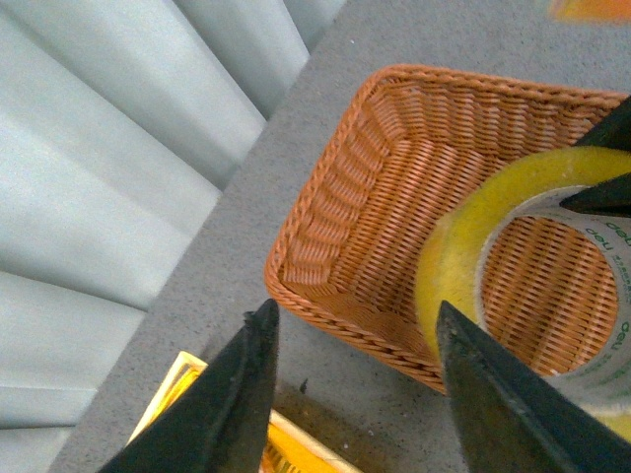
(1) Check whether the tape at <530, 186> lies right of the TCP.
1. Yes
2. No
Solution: 1
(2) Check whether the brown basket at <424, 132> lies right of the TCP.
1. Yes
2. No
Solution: 1
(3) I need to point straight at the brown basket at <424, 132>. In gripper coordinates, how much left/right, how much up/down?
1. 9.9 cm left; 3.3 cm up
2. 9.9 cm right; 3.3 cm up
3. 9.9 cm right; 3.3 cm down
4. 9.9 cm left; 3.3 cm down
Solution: 3
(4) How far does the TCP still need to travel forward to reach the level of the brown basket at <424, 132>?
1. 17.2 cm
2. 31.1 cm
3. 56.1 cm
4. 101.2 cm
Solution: 2
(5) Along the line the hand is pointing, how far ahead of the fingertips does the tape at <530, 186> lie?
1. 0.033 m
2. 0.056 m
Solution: 2
